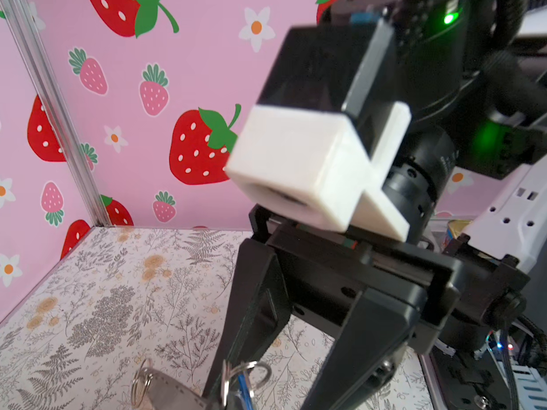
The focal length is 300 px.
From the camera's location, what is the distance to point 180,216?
76.9cm

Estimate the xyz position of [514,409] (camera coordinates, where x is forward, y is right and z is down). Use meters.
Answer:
(0.335, 0.249, 0.202)

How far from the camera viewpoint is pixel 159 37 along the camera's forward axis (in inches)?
22.81

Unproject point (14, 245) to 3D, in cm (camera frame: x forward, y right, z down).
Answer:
(53.6, -53.8, 7.5)

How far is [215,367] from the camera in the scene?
129mm

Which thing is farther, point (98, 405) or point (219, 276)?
point (219, 276)

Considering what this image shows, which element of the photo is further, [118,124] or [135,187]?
[135,187]

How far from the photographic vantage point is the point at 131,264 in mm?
604

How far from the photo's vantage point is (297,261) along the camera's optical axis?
0.477 feet

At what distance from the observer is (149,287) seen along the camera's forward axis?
548mm

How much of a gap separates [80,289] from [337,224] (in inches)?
25.06

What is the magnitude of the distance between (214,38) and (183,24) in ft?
0.203

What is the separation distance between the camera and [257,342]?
161 millimetres

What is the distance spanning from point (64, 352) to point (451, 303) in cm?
54.3

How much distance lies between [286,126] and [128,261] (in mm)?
642

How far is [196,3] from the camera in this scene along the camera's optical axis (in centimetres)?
55.0

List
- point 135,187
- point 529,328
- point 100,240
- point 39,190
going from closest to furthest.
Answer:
point 529,328, point 39,190, point 100,240, point 135,187

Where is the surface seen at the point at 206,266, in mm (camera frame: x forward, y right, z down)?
(593, -141, 122)

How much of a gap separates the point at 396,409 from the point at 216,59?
59.9 cm

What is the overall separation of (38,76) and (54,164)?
176 mm

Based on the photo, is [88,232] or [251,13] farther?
[88,232]

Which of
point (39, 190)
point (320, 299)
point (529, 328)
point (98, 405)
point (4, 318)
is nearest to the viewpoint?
point (320, 299)

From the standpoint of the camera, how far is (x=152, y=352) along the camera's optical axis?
1.402 feet
